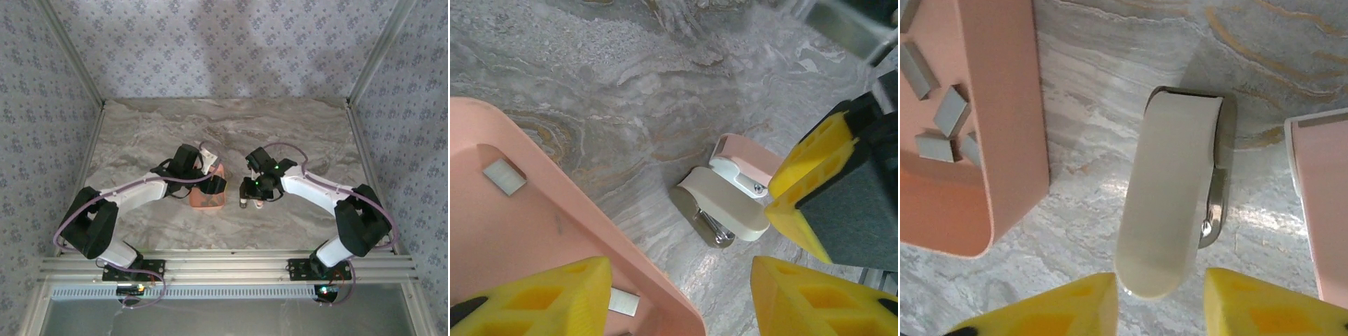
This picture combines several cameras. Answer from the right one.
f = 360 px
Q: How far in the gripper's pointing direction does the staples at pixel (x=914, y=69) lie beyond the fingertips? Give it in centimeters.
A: Counting only the direction the gripper points, the staples at pixel (x=914, y=69) is ahead of the jaw tips by 11 centimeters.
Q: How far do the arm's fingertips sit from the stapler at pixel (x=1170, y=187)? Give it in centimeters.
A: Straight-line range from the fingertips to the stapler at pixel (x=1170, y=187): 3 centimeters.
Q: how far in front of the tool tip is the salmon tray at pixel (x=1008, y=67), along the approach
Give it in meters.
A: Counting only the direction the gripper points, the salmon tray at pixel (x=1008, y=67) is ahead of the jaw tips by 0.07 meters.
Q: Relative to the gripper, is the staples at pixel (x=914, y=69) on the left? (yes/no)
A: yes
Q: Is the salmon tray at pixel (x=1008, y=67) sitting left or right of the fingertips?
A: The side of the gripper that the salmon tray at pixel (x=1008, y=67) is on is the left.
